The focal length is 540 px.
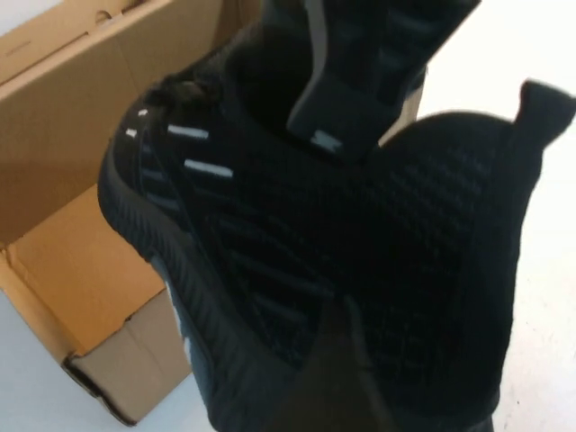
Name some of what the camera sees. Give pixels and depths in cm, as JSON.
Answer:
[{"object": "shoe box", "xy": [82, 118], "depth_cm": 46.7}]

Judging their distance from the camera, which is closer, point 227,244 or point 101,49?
point 227,244

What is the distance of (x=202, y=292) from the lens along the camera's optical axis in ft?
0.547

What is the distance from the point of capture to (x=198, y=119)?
0.618ft

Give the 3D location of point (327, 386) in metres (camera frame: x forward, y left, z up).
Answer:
(0.074, -0.006, -0.021)

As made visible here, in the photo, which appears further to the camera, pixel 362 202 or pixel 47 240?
pixel 47 240

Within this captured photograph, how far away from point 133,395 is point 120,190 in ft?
0.596

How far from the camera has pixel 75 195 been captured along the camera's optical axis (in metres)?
0.512

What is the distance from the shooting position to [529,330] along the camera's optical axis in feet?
1.380

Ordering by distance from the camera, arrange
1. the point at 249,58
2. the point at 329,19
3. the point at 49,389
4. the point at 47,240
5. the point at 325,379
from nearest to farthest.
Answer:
the point at 325,379, the point at 329,19, the point at 249,58, the point at 49,389, the point at 47,240

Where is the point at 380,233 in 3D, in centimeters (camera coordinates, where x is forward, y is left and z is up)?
(14.8, -2.6, -0.1)

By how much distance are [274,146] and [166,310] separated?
181 millimetres

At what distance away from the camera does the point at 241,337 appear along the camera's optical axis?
0.159m

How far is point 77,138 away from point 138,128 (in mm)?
289

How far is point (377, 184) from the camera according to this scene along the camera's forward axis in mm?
146

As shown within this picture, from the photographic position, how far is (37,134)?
1.458ft

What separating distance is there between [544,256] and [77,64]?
40.9 cm

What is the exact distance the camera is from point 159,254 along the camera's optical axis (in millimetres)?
194
